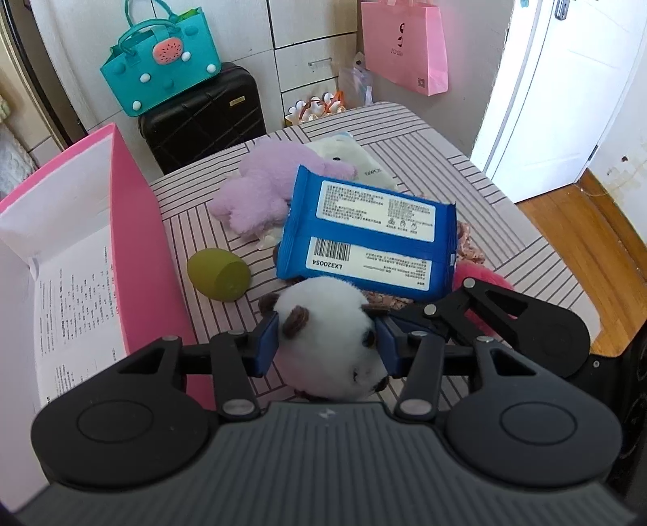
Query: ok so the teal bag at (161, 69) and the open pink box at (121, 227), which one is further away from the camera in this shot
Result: the teal bag
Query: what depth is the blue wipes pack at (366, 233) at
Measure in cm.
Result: 20.8 centimeters
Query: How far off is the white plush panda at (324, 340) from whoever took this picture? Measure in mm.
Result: 143 millimeters
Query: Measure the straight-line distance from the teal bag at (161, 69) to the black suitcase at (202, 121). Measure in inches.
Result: 7.7 inches
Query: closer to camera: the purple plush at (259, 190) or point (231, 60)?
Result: the purple plush at (259, 190)
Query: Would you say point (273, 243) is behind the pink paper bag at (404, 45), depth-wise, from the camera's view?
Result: no
